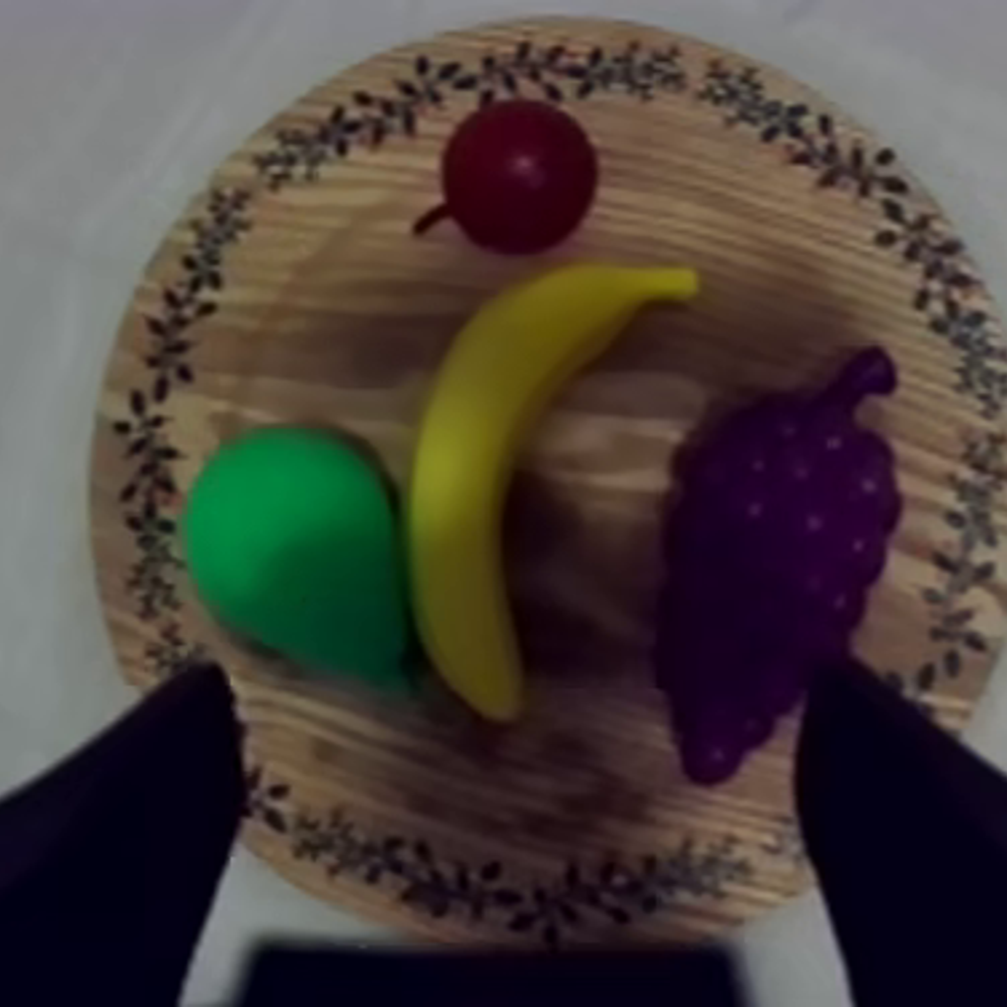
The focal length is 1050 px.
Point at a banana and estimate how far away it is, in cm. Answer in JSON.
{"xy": [539, 330], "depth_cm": 30.0}
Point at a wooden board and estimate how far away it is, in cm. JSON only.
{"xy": [526, 834], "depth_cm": 31.7}
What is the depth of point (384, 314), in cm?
33.4
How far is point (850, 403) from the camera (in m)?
0.29
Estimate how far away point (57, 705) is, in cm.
33.9
